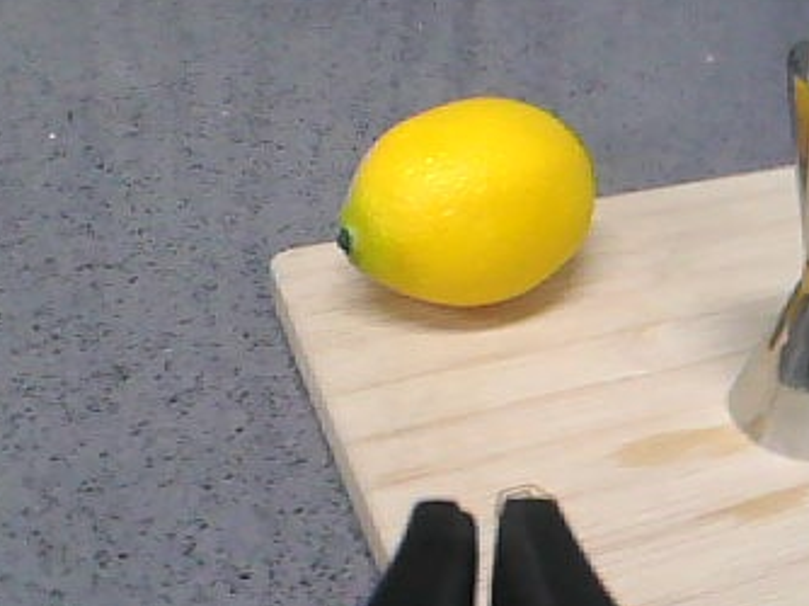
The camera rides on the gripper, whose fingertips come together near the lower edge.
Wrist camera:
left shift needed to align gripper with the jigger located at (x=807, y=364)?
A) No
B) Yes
A
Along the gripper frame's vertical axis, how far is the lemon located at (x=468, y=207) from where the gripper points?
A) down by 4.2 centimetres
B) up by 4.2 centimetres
A
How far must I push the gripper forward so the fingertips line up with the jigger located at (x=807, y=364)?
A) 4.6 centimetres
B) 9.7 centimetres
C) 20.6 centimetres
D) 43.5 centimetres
C
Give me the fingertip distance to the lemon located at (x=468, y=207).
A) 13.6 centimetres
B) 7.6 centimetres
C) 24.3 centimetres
C
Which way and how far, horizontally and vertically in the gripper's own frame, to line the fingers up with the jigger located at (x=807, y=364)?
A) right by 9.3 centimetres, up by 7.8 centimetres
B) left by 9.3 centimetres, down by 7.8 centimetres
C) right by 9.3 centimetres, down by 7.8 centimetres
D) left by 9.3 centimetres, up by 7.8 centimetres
C
